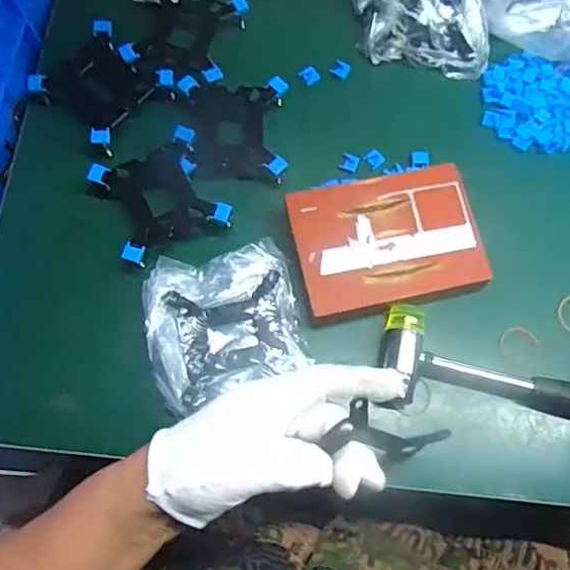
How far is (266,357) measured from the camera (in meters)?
0.40

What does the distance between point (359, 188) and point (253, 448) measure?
0.22 m

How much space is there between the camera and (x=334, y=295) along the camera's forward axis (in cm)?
41.3

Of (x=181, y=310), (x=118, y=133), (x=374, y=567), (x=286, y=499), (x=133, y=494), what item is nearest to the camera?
(x=133, y=494)

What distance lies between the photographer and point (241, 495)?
0.30 m

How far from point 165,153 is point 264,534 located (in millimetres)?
295

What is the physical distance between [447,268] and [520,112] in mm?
173

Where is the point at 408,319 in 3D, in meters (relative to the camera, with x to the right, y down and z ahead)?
(0.092, 0.026, 0.413)

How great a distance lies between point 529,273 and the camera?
1.460 feet

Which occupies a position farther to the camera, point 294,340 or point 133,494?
point 294,340

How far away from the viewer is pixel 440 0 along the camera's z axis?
0.48 meters

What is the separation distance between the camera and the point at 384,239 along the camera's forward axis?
0.42m

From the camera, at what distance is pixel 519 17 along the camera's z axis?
504mm

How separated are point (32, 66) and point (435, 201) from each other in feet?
1.21

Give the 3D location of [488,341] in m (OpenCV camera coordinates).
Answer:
(0.159, 0.044, 0.428)

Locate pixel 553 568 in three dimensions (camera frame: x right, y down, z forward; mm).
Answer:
(267, 282, 524)

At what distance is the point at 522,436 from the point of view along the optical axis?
40.2 cm

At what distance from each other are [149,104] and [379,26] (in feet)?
0.67

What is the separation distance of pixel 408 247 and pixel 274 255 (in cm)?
10.1

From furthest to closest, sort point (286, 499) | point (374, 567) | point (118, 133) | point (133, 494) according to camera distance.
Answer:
1. point (286, 499)
2. point (118, 133)
3. point (374, 567)
4. point (133, 494)

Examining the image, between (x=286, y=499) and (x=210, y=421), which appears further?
(x=286, y=499)

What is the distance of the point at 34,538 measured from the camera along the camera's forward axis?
31.9 centimetres

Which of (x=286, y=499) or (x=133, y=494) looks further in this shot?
(x=286, y=499)
